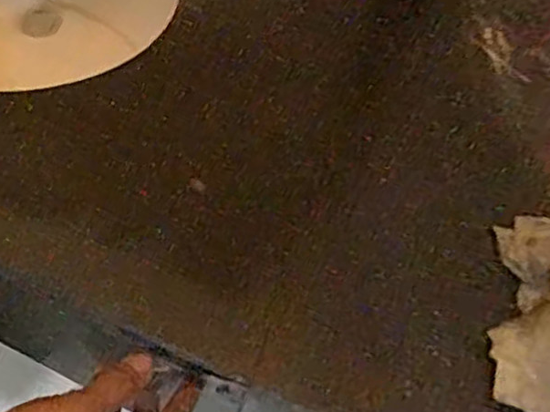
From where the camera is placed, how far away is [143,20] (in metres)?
0.857

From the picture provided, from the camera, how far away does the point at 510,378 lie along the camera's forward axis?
491 millimetres

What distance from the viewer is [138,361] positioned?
43.9cm

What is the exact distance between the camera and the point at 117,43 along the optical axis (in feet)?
2.847

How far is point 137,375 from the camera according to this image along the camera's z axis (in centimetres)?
43.2

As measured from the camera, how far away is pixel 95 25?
0.863 metres

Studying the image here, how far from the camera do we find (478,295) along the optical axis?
1.813 ft
